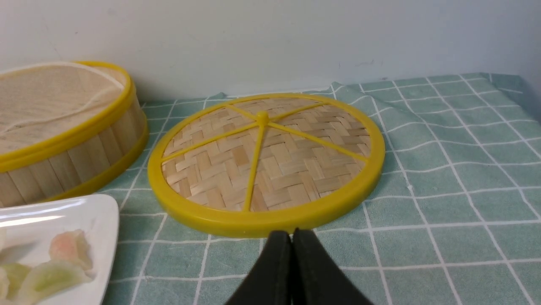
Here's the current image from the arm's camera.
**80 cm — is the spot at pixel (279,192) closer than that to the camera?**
Yes

